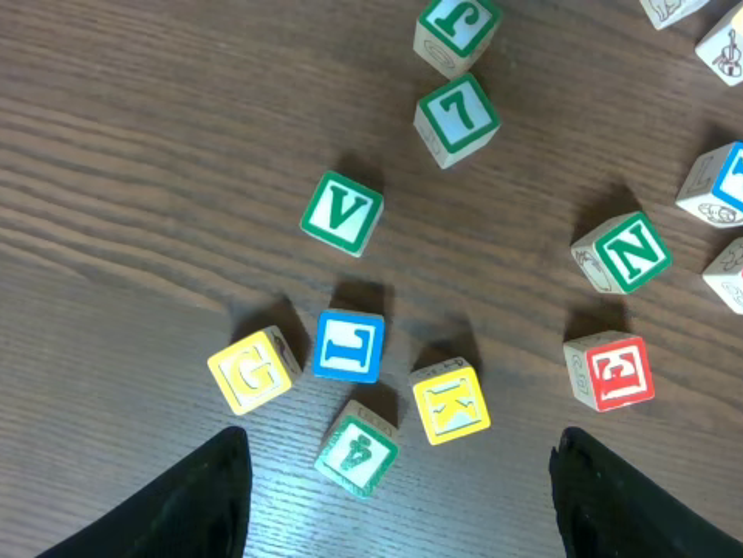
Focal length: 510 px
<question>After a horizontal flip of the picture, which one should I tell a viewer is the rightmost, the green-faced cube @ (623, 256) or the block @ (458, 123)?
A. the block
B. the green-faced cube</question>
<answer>A. the block</answer>
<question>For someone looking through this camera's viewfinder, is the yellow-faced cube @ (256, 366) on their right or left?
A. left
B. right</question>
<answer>A. left</answer>
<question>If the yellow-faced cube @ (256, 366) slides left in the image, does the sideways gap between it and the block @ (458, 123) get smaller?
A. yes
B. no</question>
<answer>B. no</answer>
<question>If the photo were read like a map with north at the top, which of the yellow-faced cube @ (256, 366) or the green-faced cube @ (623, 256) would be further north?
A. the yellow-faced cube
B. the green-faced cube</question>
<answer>B. the green-faced cube</answer>
